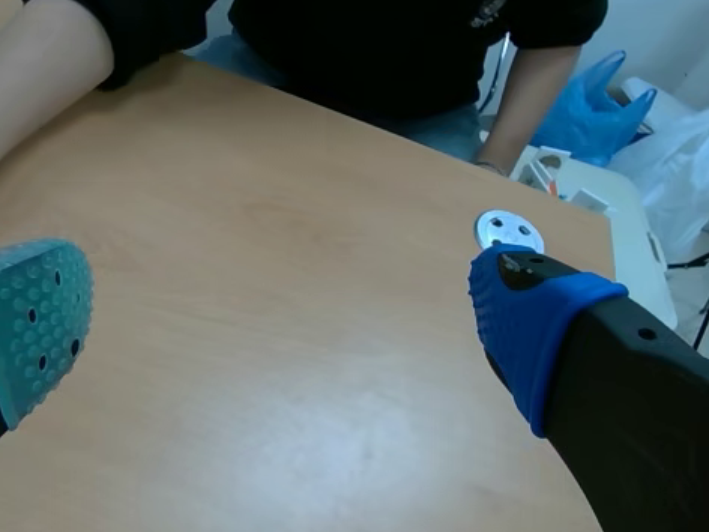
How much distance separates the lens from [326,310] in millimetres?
482

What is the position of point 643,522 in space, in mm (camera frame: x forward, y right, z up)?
(80, 39, -34)

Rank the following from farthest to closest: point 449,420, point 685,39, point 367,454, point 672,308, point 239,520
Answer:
point 685,39 > point 672,308 > point 449,420 > point 367,454 > point 239,520

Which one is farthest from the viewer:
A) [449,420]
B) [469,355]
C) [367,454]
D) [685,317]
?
[685,317]

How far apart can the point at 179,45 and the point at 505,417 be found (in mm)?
454

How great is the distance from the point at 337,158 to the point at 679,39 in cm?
197.1

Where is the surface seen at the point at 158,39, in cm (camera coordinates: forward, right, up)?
(54.0, -18.4, 21.3)

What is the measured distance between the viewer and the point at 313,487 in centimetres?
39.3

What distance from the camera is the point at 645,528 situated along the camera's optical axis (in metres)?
0.080

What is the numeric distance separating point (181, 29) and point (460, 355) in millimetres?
397

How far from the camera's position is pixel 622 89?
1.917 m

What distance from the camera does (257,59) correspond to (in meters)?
0.840

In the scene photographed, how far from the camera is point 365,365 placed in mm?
461

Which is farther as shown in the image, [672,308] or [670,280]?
[670,280]

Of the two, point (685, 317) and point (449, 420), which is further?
point (685, 317)

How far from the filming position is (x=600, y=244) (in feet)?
2.079

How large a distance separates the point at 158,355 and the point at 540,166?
132.8 centimetres

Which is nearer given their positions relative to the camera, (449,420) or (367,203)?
(449,420)

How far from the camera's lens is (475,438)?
0.449 m

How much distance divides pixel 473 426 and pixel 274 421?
6.07 inches

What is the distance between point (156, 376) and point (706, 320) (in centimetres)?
149.4

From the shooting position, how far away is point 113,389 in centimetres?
39.3

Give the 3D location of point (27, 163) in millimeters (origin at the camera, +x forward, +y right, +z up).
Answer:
(484, -277, 87)
